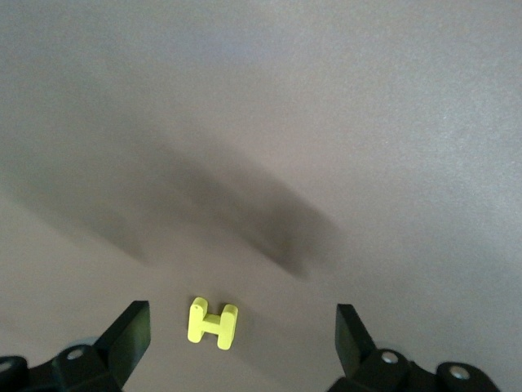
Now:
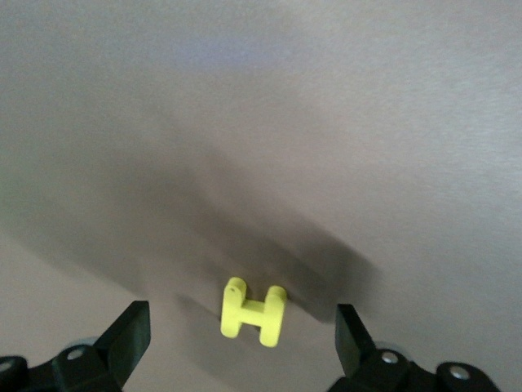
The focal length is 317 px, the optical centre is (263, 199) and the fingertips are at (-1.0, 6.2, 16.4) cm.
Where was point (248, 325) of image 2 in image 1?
[208, 333]
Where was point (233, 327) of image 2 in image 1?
[197, 334]
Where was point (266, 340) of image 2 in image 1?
[222, 344]
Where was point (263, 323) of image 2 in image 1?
[220, 332]
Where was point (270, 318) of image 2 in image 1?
[225, 328]
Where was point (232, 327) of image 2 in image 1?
[196, 335]
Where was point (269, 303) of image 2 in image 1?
[224, 317]
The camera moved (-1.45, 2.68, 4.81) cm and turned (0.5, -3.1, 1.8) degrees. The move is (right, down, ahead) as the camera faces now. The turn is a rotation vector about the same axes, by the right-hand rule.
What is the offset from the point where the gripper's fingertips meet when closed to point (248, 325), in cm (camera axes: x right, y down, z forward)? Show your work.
Match in image 1: (208, 333)
Lens distortion: small
With the camera's turn undone = (208, 333) rotated by (-0.5, 3.1, -1.8) degrees = (230, 337)
Disparity in x = 230 - 248 = -18 px
Pixels from centre = 230 - 263 = -33 px
Depth = (focal length * move right - pixels from centre * move ahead) / disparity = (317 * (-1.45) - (-33) * 4.81) / (-18) = (-459.65 - (-158.73)) / (-18) = -300.92 / (-18) = 16.7 cm
Right of the camera = (x - centre x) * depth / focal length = (248 - 263) * 16.7 / 317 = -0.8 cm
Down from the camera = (y - centre y) * depth / focal length = (325 - 199) * 16.7 / 317 = 6.6 cm
From the fingertips = (right, down, depth) - fingertips = (-0.8, 6.6, 16.7) - (-1.0, 6.2, 16.4) = (0.2, 0.4, 0.3) cm
Between the fingers? yes
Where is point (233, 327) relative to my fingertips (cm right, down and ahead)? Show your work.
Match in image 1: (197, 334)
Lens distortion: small, but the shift is too small to rely on once the turn is undone
Estimated depth ≈ 15.7 cm
Right of the camera = (x - centre x) * depth / focal length = (233 - 263) * 15.7 / 317 = -1.5 cm
Down from the camera = (y - centre y) * depth / focal length = (327 - 199) * 15.7 / 317 = 6.3 cm
From the fingertips = (right, down, depth) - fingertips = (-1.5, 6.3, 15.7) - (-1.0, 6.2, 16.4) = (-0.5, 0.1, -0.7) cm
Between the fingers? yes
